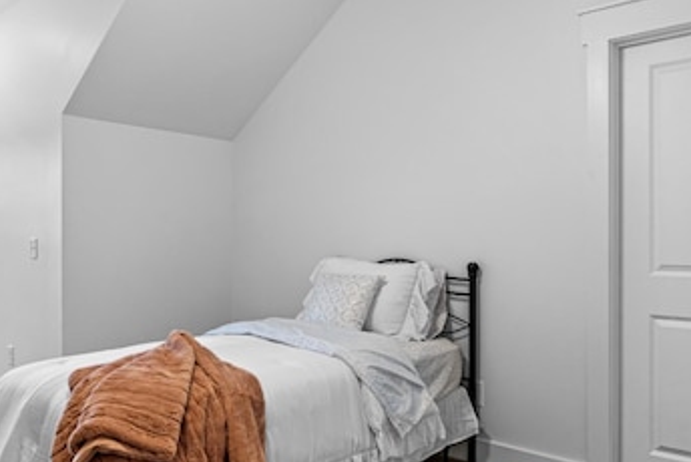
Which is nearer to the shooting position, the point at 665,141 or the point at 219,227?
the point at 665,141

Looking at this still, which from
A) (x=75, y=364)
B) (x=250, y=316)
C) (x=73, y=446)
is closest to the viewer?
(x=73, y=446)

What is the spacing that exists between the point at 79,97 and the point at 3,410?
2.01 meters

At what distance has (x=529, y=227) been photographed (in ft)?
9.46

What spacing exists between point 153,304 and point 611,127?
2.74 m

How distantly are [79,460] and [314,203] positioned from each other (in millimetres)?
2491

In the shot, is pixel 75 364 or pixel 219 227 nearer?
pixel 75 364

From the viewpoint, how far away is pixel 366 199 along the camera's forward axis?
351 cm

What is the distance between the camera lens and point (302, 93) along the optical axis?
3.89 metres

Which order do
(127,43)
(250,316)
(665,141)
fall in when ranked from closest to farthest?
(665,141)
(127,43)
(250,316)

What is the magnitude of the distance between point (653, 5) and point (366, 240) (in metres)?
1.74

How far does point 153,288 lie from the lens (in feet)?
12.6

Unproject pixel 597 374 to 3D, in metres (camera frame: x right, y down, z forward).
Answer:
(1.08, 0.62, 2.65)

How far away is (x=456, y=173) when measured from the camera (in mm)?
3128

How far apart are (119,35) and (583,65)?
2285 millimetres

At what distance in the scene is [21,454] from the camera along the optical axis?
1806 millimetres

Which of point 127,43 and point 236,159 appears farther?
point 236,159

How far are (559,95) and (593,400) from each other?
1344 mm

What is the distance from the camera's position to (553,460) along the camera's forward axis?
9.08ft

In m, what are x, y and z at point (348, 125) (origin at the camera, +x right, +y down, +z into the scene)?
(0.01, -0.60, 3.62)

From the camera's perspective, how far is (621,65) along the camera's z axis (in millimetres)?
2729

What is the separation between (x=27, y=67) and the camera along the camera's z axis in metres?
3.83

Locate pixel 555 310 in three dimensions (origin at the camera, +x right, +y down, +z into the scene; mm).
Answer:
(941, 362, 2802)
